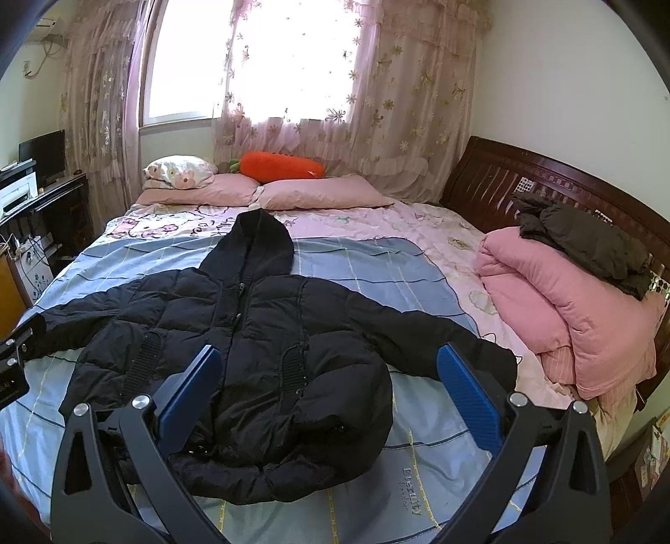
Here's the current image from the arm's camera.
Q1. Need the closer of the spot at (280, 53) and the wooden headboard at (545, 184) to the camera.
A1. The wooden headboard at (545, 184)

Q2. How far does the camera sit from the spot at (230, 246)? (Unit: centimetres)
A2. 73.6 cm

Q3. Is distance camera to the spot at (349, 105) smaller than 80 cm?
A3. No

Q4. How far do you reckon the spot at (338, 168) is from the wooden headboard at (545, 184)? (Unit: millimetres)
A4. 1204 mm

